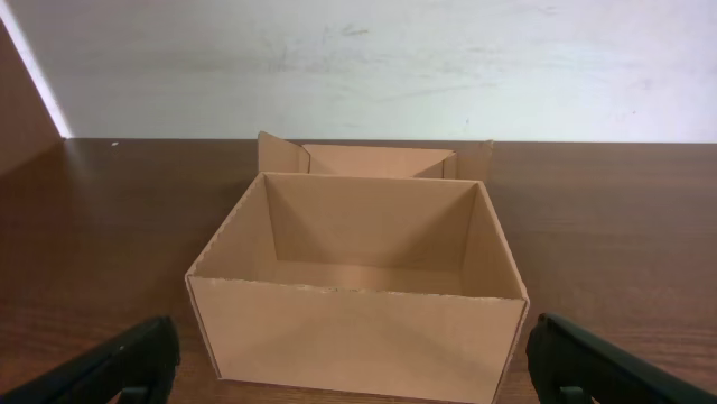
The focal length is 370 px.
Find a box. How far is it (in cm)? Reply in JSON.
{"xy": [337, 319], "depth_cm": 21.5}
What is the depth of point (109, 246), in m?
0.402
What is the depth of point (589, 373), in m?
0.071
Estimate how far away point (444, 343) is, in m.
0.216
